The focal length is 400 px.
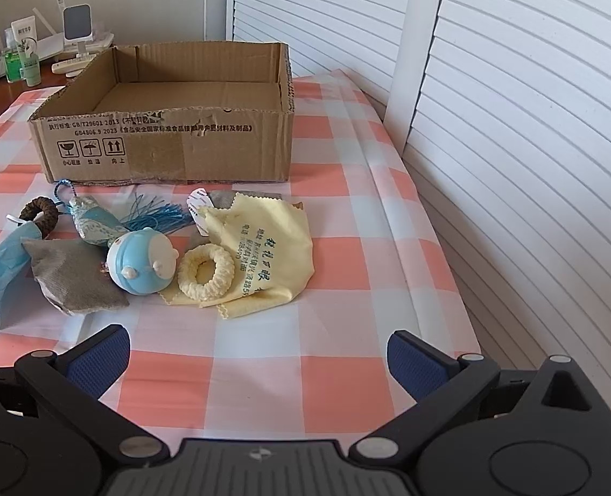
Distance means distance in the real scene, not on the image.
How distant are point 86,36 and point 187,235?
687 millimetres

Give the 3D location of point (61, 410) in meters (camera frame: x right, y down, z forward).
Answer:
(-0.043, 0.030, 0.059)

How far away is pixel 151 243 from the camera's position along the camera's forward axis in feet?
0.84

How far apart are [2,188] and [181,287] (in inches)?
10.56

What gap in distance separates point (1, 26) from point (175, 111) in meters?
0.92

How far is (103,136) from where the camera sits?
0.32 meters

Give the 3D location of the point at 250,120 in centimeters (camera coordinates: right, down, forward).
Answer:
(-4.6, -11.0, 33.3)

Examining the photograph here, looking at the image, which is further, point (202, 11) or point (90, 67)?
point (202, 11)

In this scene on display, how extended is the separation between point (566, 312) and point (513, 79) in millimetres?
240

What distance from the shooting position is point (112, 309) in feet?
0.86

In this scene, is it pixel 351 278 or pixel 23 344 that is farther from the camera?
pixel 351 278

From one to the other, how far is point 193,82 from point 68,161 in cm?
26.2

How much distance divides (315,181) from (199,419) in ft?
0.84

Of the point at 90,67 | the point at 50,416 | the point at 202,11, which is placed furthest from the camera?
the point at 202,11

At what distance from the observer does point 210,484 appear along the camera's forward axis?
4.8 cm

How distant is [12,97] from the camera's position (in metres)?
0.63

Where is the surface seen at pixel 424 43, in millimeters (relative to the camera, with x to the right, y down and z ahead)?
(148, -242, 422)

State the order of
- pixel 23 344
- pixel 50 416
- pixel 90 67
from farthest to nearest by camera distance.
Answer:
pixel 90 67 → pixel 23 344 → pixel 50 416

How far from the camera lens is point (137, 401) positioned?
21.7 centimetres

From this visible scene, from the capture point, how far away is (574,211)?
1.053 feet

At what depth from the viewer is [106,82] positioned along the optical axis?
0.47 metres

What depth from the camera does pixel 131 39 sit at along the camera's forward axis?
0.96 m
